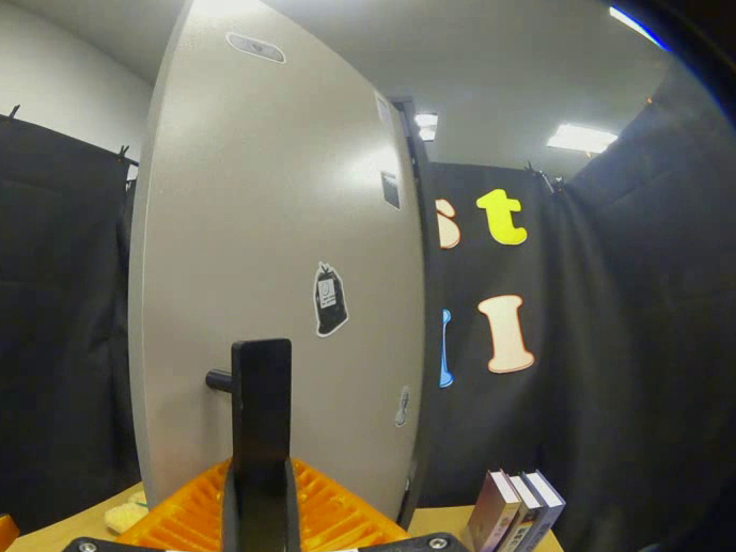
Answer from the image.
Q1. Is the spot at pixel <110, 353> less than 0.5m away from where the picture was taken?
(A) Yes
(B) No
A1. B

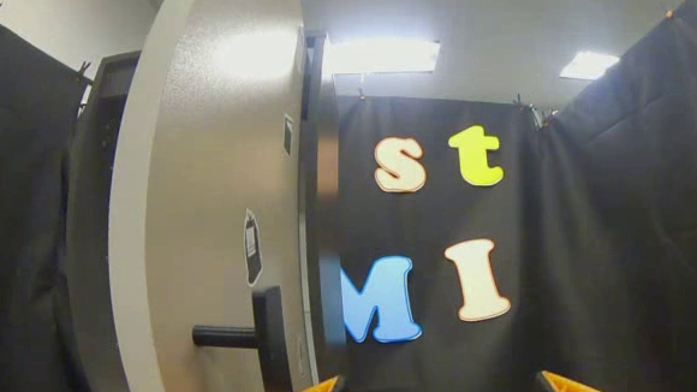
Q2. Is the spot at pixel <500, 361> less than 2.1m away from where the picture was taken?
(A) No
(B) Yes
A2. B

